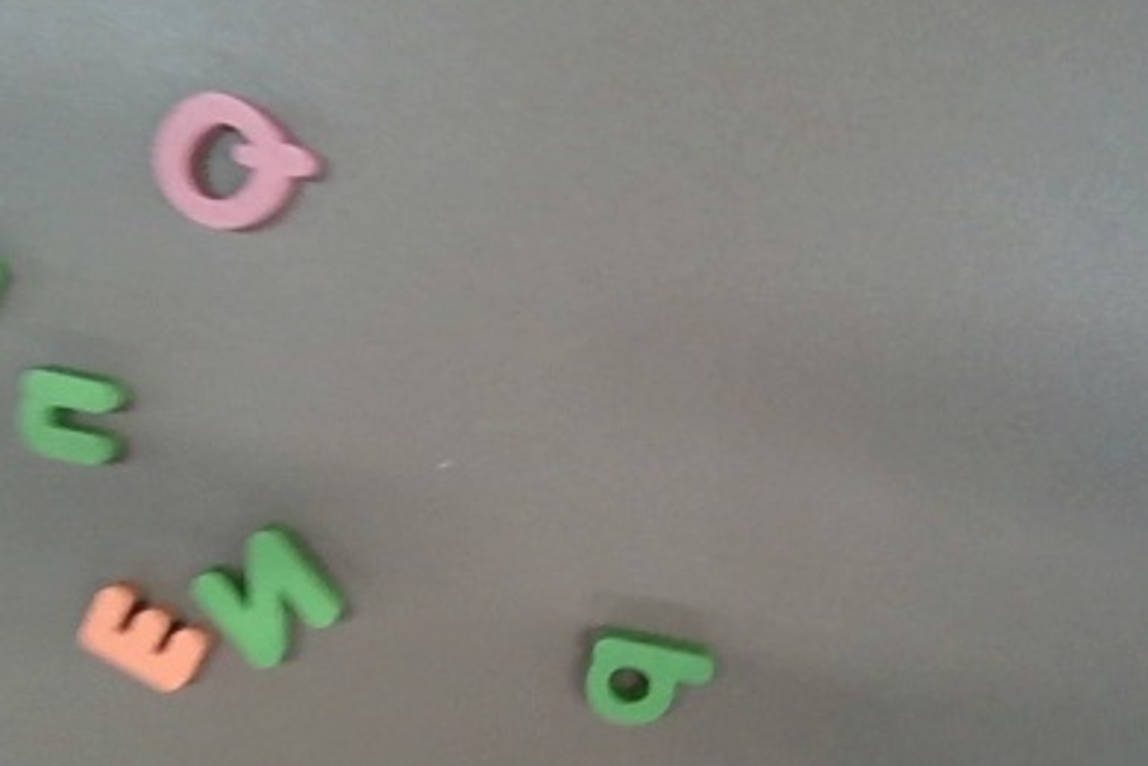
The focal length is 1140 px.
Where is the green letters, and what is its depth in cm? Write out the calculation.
Position in the image: (268, 594)
Endpoints: (224, 632), (318, 560)
Size in pixels = sqrt((318 - 224)^2 + (632 - 560)^2) = 118 px
Real size: about 3.3 cm
Distance from the camera = focal length * real size / size in pixels = 1140 * 3.3 / 118 = 31.9 cm
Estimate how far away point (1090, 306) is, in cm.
28.7
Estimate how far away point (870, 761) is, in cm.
32.1
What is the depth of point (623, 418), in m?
0.300
